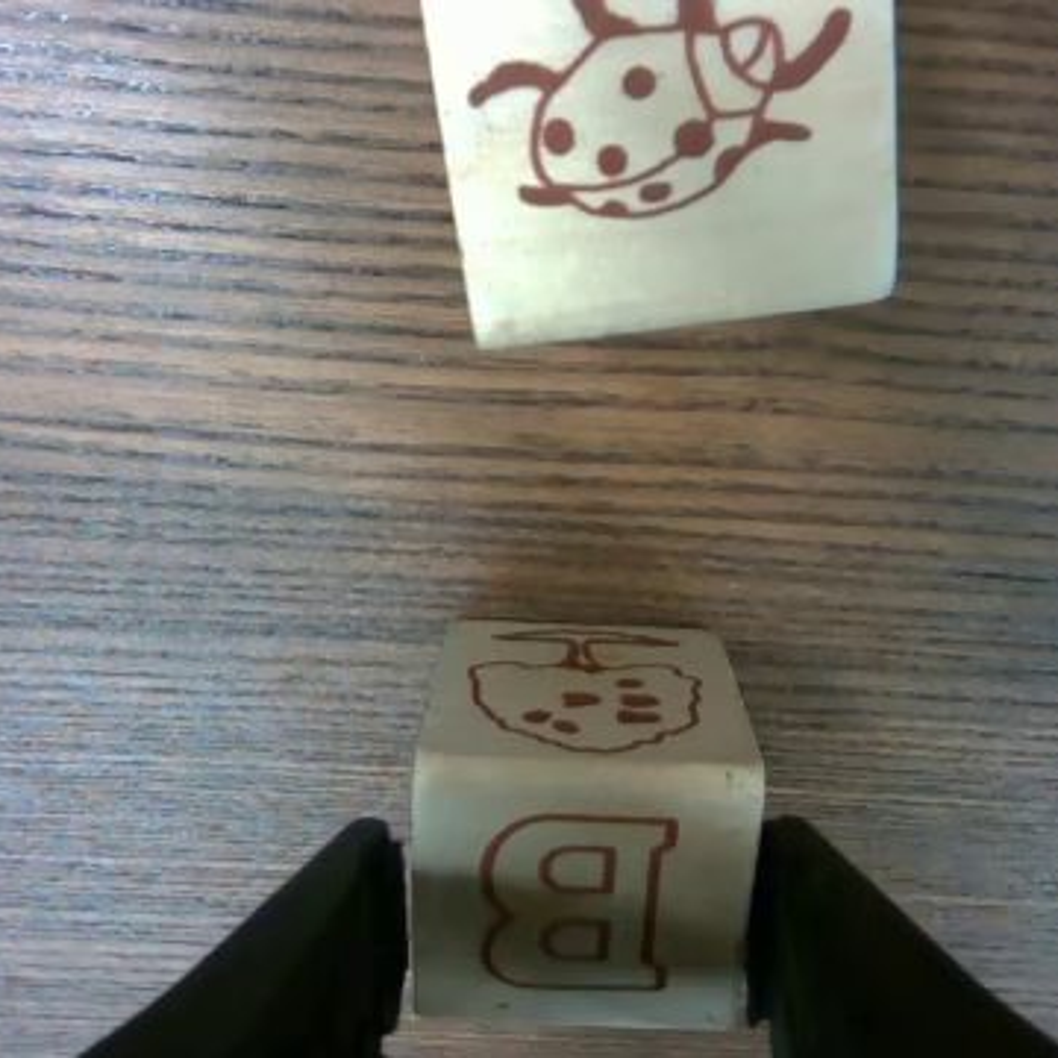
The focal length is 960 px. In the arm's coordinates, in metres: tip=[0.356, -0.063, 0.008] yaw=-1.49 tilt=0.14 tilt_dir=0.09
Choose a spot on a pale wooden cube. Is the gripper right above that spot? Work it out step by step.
Pale wooden cube: at (586, 730)
Spot straight below the gripper: (577, 869)
Error right in the picture ≈ 0.000 m
Error up in the picture ≈ 0.018 m
Picture right, in the arm's axes = (cos(yaw), sin(yaw)) = (cos(-1.49), sin(-1.49)) = (0.081, -0.997)
Picture up, in the arm's axes = (-sin(yaw), cos(yaw)) = (0.997, 0.081)
Move = error right × picture right + error up × picture up = 0.000 × (0.081, -0.997) + 0.018 × (0.997, 0.081) = (0.018, 0.001) m
Goal = tip + move = (0.356, -0.063) + (0.018, 0.001) = (0.374, -0.062) m
Distance to move = √(0.018² + 0.001²) = 0.018 m
Lined up (within 0.02 m)? 0.018 < 0.02, so yes
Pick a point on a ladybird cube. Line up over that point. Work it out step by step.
Ladybird cube: at (659, 163)
Spot straight below the gripper: (577, 869)
Error right in the picture ≈ 0.005 m
Error up in the picture ≈ 0.066 m
Picture right, in the arm's axes = (cos(yaw), sin(yaw)) = (cos(-1.49), sin(-1.49)) = (0.081, -0.997)
Picture up, in the arm's axes = (-sin(yaw), cos(yaw)) = (0.997, 0.081)
Move = error right × picture right + error up × picture up = 0.005 × (0.081, -0.997) + 0.066 × (0.997, 0.081) = (0.066, 0.000) m
Goal = tip + move = (0.356, -0.063) + (0.066, 0.000) = (0.422, -0.063) m
Distance to move = √(0.066² + 0.000²) = 0.066 m
Already lined up (within 0.02 m)? 0.066 ≥ 0.02, so no
